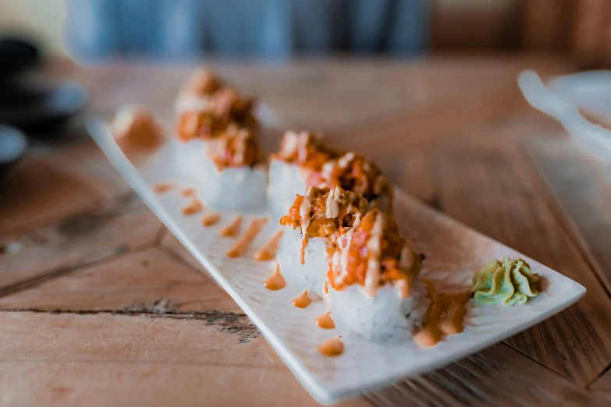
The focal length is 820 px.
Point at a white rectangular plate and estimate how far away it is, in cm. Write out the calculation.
Location: (300, 323)
Endpoints: (93, 136), (549, 316)
Span in pixels = sqrt((549 - 93)^2 + (316 - 136)^2) = 490 px
Real span ≈ 20.5 cm
Depth = focal length * real span / span in pixels = 820 * 20.5 / 490 = 34.3 cm
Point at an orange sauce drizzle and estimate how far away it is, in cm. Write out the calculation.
Location: (442, 316)
Endpoints: (424, 345), (460, 292)
Span in pixels = sqrt((460 - 424)^2 + (345 - 292)^2) = 64 px
Real span ≈ 2.6 cm
Depth = focal length * real span / span in pixels = 820 * 2.6 / 64 = 33.3 cm
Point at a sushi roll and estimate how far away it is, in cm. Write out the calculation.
Location: (376, 281)
Endpoints: (367, 214), (384, 340)
Span in pixels = sqrt((384 - 367)^2 + (340 - 214)^2) = 127 px
Real span ≈ 5.0 cm
Depth = focal length * real span / span in pixels = 820 * 5.0 / 127 = 32.3 cm
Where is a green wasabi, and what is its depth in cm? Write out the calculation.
Location: (505, 282)
Endpoints: (473, 284), (538, 280)
Span in pixels = sqrt((538 - 473)^2 + (284 - 280)^2) = 65 px
Real span ≈ 2.7 cm
Depth = focal length * real span / span in pixels = 820 * 2.7 / 65 = 34.1 cm
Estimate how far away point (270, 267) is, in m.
0.383
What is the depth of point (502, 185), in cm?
47.7
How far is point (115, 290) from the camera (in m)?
0.380
